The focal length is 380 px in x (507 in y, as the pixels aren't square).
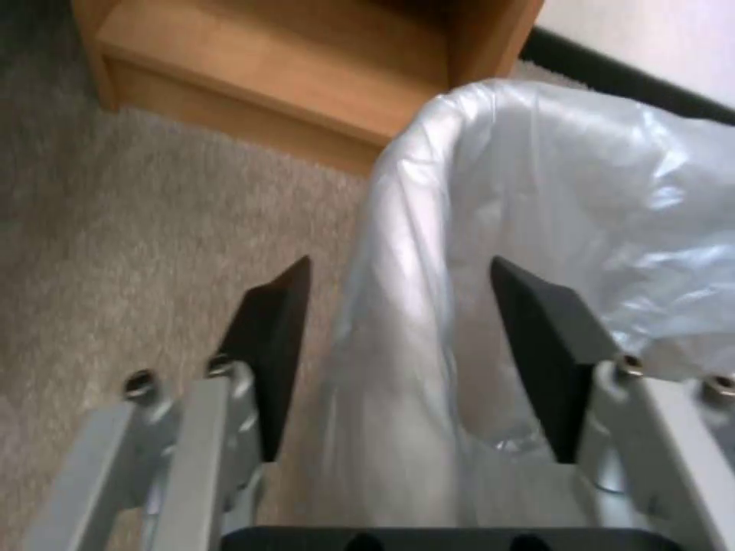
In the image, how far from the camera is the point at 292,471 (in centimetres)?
31.8

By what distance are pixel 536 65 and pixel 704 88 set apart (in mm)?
315

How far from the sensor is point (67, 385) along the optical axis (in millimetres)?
300

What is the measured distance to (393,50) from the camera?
1.509 ft

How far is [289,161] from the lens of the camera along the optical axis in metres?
0.433

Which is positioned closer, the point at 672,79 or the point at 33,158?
the point at 33,158

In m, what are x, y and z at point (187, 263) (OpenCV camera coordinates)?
(-0.175, -0.007, 0.361)

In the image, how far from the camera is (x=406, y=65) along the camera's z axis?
0.455 metres

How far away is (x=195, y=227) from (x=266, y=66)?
0.145 m

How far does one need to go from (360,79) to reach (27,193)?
0.335m

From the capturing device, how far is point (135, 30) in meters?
0.365

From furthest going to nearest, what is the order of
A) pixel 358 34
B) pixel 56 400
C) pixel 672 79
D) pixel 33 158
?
pixel 672 79, pixel 358 34, pixel 33 158, pixel 56 400

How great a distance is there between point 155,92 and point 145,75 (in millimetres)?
16

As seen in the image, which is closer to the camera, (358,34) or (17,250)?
(17,250)

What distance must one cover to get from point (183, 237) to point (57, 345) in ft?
0.397

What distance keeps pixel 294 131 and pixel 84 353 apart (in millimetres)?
248

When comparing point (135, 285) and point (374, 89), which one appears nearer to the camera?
point (135, 285)

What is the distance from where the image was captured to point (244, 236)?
386mm

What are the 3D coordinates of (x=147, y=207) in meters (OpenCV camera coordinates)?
(-0.220, -0.049, 0.371)

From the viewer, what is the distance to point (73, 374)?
0.997 feet

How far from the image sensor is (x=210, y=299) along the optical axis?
13.96 inches

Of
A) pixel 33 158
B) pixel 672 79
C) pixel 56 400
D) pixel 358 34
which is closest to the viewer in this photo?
pixel 56 400

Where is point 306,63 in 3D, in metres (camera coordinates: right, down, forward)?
(-0.068, -0.171, 0.409)
